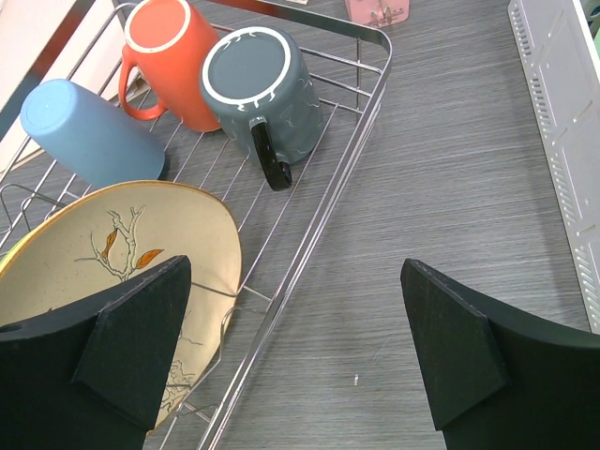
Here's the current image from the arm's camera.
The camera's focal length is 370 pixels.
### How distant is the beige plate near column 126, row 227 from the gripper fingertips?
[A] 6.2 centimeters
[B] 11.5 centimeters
[B]

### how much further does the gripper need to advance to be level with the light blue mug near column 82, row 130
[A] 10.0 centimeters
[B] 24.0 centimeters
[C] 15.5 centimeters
[C]

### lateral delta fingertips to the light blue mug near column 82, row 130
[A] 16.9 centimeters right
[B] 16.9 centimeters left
[B]

